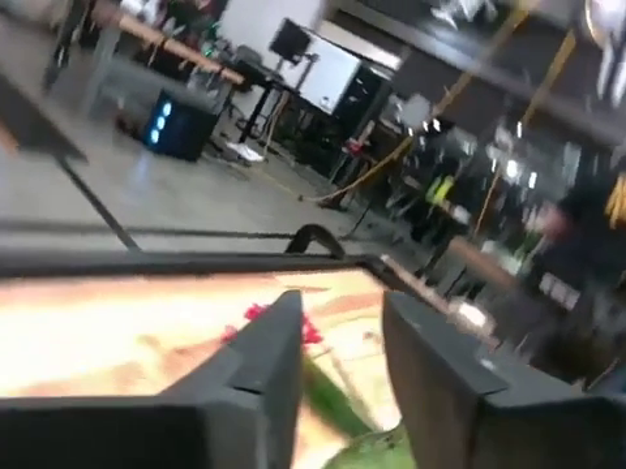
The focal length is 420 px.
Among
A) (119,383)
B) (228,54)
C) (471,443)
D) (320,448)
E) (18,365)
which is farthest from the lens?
(228,54)

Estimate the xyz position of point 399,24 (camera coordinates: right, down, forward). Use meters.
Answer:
(1.000, -2.433, 4.901)

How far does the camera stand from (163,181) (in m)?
2.967

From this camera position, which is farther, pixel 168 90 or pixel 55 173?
pixel 168 90

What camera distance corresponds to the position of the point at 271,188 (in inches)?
170.81

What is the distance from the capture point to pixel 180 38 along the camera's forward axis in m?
3.217

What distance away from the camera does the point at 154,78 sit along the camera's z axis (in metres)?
3.184

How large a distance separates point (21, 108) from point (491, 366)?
336.4cm

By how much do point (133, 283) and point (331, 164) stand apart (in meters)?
4.985

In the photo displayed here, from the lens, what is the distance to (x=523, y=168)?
161.61 inches

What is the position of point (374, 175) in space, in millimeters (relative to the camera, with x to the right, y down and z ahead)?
(675, -648, 4651)

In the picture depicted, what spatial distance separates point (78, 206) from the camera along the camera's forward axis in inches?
82.69

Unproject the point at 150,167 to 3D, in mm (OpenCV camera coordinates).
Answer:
(-1190, -491, 3068)

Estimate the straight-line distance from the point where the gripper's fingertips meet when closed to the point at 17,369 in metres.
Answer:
0.261

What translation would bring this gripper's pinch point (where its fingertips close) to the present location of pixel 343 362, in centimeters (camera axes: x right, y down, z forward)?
(2.8, 13.0, 38.5)

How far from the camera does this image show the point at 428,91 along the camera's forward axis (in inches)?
186.55

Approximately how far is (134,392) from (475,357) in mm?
293

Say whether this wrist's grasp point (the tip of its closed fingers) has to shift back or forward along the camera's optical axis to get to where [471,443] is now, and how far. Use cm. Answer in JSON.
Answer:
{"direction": "back", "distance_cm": 4.8}

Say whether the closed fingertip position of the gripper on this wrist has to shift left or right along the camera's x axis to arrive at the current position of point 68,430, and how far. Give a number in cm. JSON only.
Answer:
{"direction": "left", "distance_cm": 2.8}

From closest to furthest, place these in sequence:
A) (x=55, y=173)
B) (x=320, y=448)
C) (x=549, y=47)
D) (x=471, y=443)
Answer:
(x=471, y=443), (x=320, y=448), (x=55, y=173), (x=549, y=47)

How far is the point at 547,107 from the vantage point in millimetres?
4197

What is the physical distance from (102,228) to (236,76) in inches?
82.46

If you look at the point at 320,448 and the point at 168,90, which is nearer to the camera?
the point at 320,448

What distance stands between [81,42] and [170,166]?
1.098 meters

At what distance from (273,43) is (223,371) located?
13.338 ft

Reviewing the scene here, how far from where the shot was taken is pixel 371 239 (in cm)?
446.1

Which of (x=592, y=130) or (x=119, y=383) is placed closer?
(x=119, y=383)
